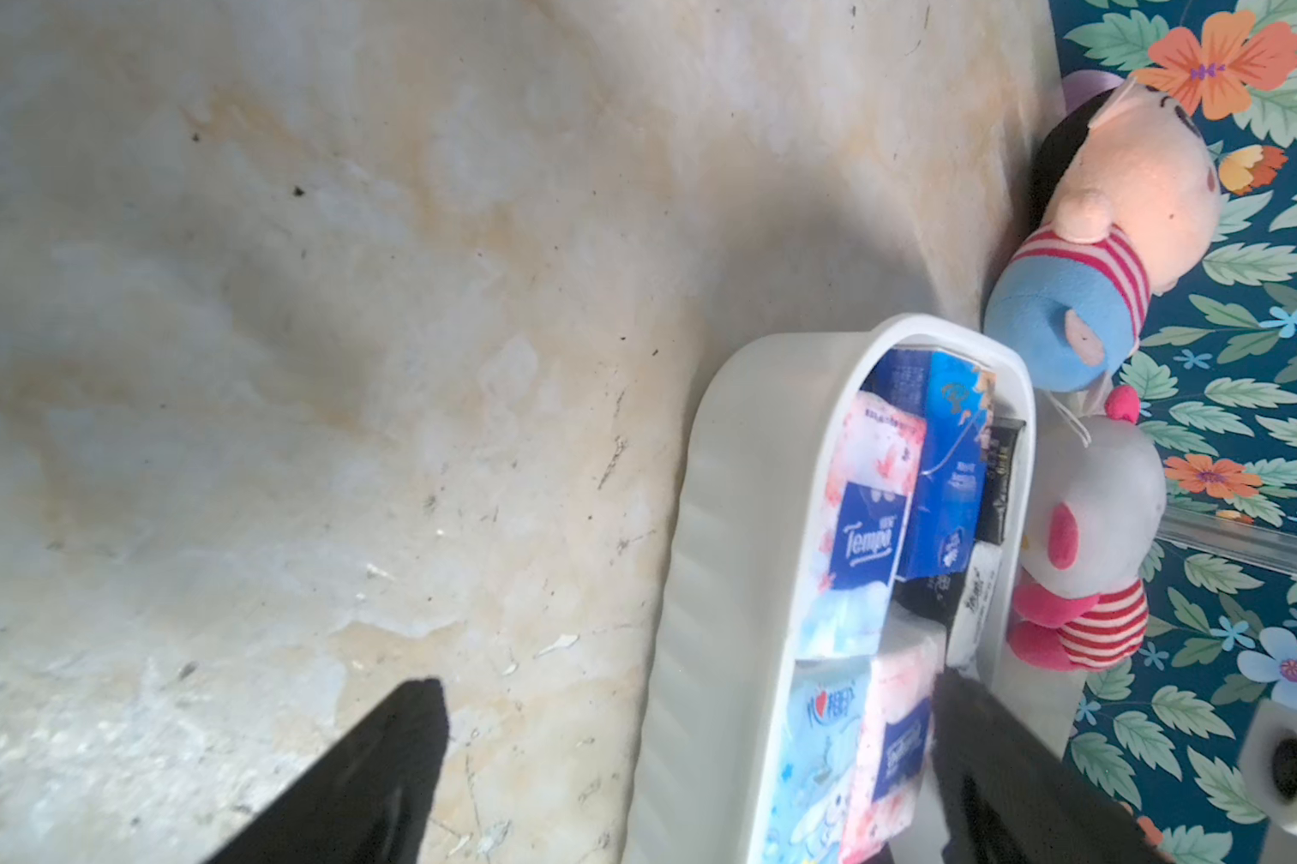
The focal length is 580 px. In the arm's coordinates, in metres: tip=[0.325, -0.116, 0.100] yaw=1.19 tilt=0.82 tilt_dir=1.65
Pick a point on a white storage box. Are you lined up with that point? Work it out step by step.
White storage box: pixel (717, 841)
Spot straight below the gripper: (485, 545)
Offset right in the picture ≈ 0.033 m
Offset up in the picture ≈ -0.069 m
Picture right, in the arm's axes = (cos(yaw), sin(yaw)) = (cos(1.19), sin(1.19)) = (0.372, 0.928)
Picture up, in the arm's axes = (-sin(yaw), cos(yaw)) = (-0.928, 0.372)
Move = offset right × picture right + offset up × picture up = 0.033 × (0.372, 0.928) + (-0.069) × (-0.928, 0.372) = (0.076, 0.005) m
Goal = tip + move = (0.325, -0.116) + (0.076, 0.005) = (0.401, -0.111) m
Distance to move = √(0.076² + 0.005²) = 0.076 m
Lined up (within 0.02 m)? 0.076 ≥ 0.02, so no
